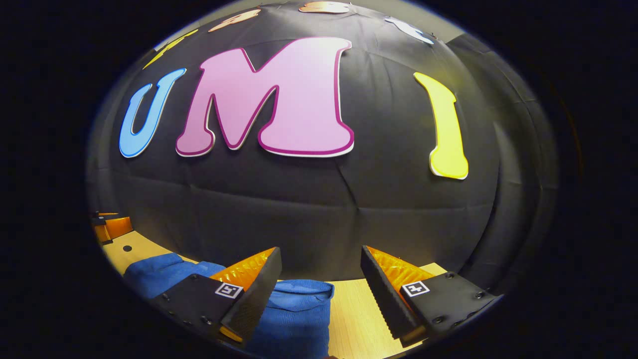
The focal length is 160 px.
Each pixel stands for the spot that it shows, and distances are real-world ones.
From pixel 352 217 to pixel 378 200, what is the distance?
56 millimetres

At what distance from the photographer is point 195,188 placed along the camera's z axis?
0.791 feet

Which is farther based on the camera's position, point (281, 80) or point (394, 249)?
point (394, 249)

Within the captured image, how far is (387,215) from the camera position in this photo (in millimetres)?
269

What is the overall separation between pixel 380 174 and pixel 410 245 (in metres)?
0.204

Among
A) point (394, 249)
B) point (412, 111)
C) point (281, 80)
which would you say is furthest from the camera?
point (394, 249)

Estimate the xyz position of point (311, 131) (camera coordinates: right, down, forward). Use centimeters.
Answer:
(-1.2, -8.9, 23.0)

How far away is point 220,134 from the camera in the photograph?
8.89 inches

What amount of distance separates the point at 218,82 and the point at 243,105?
0.113m

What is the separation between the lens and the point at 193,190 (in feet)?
0.793

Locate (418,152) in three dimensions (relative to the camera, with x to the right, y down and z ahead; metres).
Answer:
(0.185, -0.065, 0.253)

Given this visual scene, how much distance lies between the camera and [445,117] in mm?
254

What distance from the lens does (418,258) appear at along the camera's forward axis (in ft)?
0.995

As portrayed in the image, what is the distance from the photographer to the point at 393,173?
0.254 metres

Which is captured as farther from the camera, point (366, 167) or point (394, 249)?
point (394, 249)

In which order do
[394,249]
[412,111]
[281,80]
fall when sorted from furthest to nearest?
[394,249] → [412,111] → [281,80]

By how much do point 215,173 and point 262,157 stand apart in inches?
3.86

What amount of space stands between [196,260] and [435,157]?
634 mm

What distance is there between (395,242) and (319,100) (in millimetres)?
331

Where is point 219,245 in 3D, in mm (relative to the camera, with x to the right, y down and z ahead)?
(-216, 149, 267)

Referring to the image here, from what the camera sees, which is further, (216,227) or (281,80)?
(216,227)

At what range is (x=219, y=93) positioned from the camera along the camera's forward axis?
0.683ft

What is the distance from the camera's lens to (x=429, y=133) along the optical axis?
0.249 m
